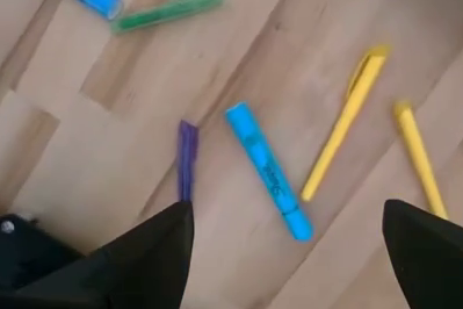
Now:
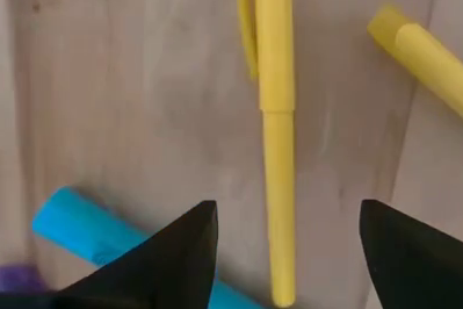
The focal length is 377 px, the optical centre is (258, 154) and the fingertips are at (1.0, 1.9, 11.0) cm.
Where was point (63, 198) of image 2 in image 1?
[245, 107]
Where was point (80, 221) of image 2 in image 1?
[249, 120]
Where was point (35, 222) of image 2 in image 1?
[231, 112]
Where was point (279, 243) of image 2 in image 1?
[320, 168]
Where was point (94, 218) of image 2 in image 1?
[254, 122]
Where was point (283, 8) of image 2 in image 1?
[371, 82]
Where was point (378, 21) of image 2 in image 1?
[400, 103]
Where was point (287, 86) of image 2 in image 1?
[357, 109]
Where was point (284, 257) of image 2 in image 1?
[316, 178]
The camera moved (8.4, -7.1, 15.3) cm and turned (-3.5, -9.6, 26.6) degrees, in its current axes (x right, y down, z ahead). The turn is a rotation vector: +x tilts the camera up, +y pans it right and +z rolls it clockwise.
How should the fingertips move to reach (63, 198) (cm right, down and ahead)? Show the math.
Match in image 1: (245, 107)
Lens distortion: small
With the camera's turn undone = (245, 107) rotated by (3.5, 9.6, -26.6) degrees = (281, 80)
Shift in x = 281 - 63 = 218 px
Pixels from centre = 281 - 258 = 23 px
Depth = (focal length · move right - pixels from centre · move ahead) / shift = (377 · 8.4 - 23 · 15.3) / 218 = (3166.8 - 351.9) / 218 = 2814.9 / 218 = 12.9 cm
Right of the camera = (x - centre x) · depth / focal length = (63 - 258) · 12.9 / 377 = -6.7 cm
Down from the camera = (y - centre y) · depth / focal length = (198 - 154) · 12.9 / 377 = 1.5 cm
From the fingertips = (right, down, depth) - fingertips = (-6.7, 1.5, 12.9) - (1.0, 1.9, 11.0) = (-7.7, -0.4, 1.9) cm
Would closing now pinch that exact spot? no
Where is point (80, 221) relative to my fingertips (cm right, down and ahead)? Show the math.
Match in image 1: (249, 120)
Lens distortion: small
With the camera's turn undone = (249, 120) rotated by (3.5, 9.6, -26.6) degrees = (291, 90)
Shift in x = 291 - 80 = 211 px
Pixels from centre = 291 - 258 = 33 px
Depth = (focal length · move right - pixels from centre · move ahead) / shift = (377 · 8.4 - 33 · 15.3) / 211 = (3166.8 - 504.9) / 211 = 2661.9 / 211 = 12.6 cm
Right of the camera = (x - centre x) · depth / focal length = (80 - 258) · 12.6 / 377 = -5.9 cm
Down from the camera = (y - centre y) · depth / focal length = (221 - 154) · 12.6 / 377 = 2.2 cm
From the fingertips = (right, down, depth) - fingertips = (-5.9, 2.2, 12.6) - (1.0, 1.9, 11.0) = (-6.9, 0.3, 1.6) cm
Would closing now pinch that exact spot? no
